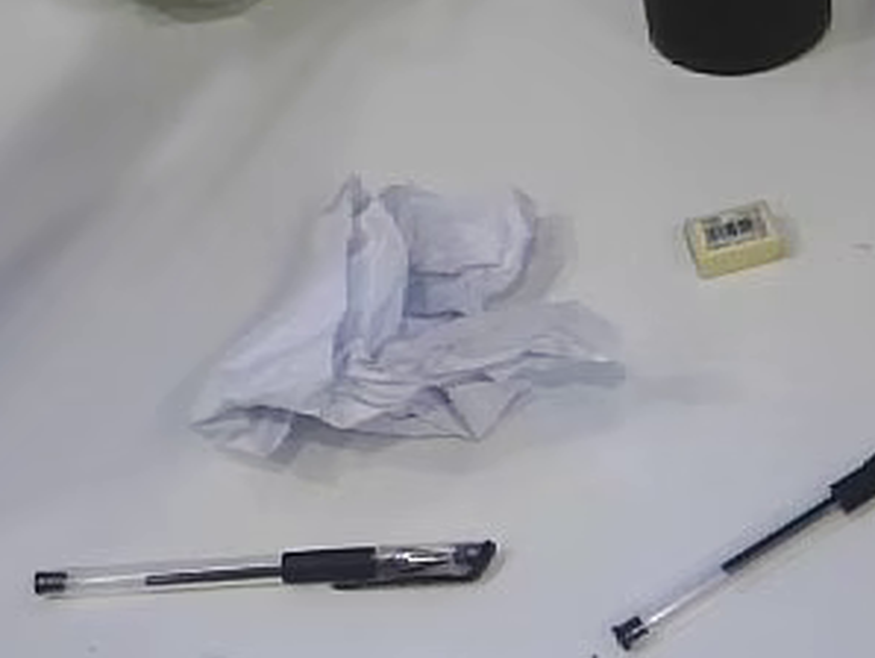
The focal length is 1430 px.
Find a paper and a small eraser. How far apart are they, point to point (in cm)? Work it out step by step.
Paper: at (406, 336), depth ≈ 46.4 cm
Small eraser: at (732, 239), depth ≈ 52.5 cm
Difference in the image plane ≈ 11.6 cm
Depth difference = 52.5 − 46.4 = 6.1 cm
Total distance = √(difference in the image plane² + depth difference²) = √(11.6² + 6.1²) = 13.1 cm
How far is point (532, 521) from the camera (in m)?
0.468
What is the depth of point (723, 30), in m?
0.584
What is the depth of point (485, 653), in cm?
44.0
